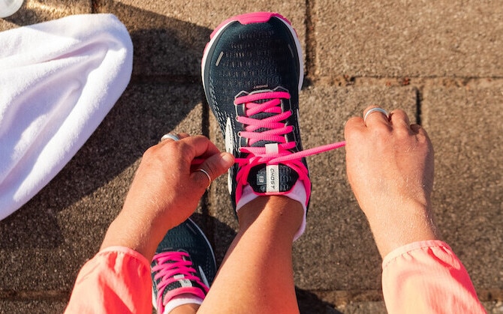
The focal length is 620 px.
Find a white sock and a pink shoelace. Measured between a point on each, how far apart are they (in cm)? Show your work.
White sock: pixel (291, 195), depth: about 58.6 cm
Pink shoelace: pixel (271, 136), depth: about 61.9 cm
Gap in the image plane: about 5.9 cm
Depth gap = 61.9 - 58.6 = 3.3 cm
Total distance = sqrt(gap in the image plane^2 + depth gap^2) = sqrt(5.9^2 + 3.3^2) = 6.8 cm
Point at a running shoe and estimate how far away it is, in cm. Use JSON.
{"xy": [258, 102], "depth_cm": 64.2}
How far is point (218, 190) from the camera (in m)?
0.68
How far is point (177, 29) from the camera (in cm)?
68.8
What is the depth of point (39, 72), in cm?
67.2
